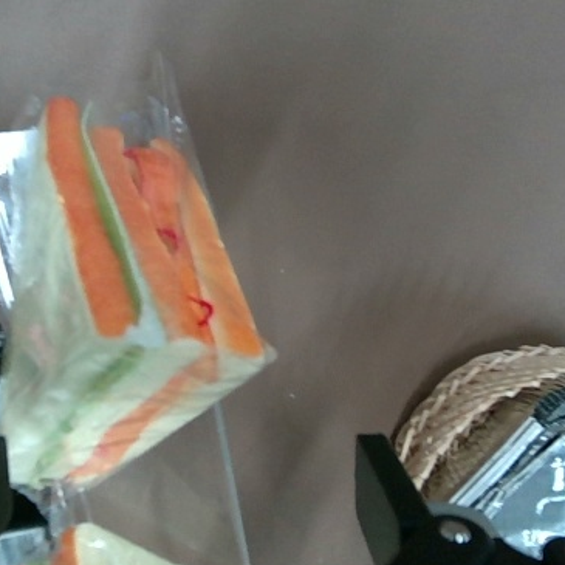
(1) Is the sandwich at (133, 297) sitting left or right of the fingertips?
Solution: left
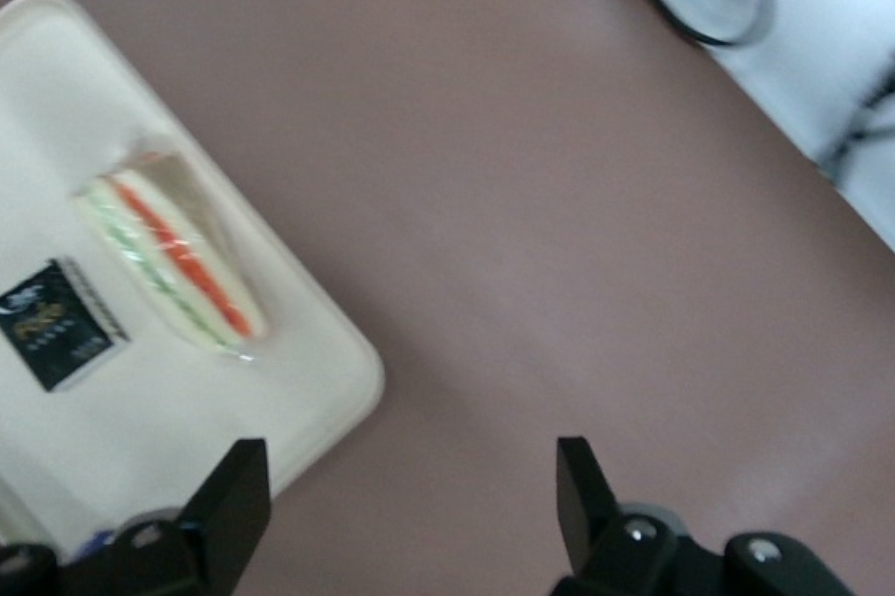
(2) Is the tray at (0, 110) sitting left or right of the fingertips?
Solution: left
